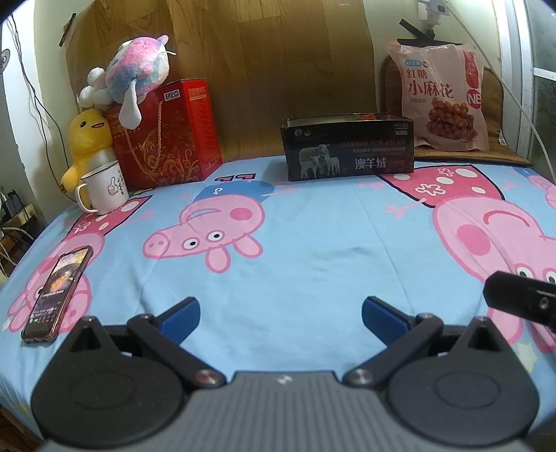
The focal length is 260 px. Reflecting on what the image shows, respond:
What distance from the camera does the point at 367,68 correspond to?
1.437 ft

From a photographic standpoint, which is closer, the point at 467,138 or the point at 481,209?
the point at 481,209

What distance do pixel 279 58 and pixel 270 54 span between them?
0.02 m

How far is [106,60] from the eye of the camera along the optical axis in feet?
1.30

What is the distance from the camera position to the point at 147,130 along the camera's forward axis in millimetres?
416

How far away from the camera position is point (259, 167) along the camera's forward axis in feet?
1.55

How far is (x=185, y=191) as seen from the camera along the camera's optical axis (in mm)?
418

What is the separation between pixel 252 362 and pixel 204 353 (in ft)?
0.12

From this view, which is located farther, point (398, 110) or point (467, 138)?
point (398, 110)

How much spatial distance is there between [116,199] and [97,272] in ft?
0.71

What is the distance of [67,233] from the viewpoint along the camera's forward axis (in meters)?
0.38

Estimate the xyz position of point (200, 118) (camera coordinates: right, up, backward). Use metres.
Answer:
(-0.160, 0.228, -0.435)

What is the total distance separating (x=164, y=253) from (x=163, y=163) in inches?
10.52

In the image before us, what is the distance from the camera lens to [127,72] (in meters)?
0.33

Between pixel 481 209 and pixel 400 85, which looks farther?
pixel 400 85

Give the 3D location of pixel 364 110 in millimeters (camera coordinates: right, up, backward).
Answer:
(178, 283, -505)

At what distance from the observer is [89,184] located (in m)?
0.37
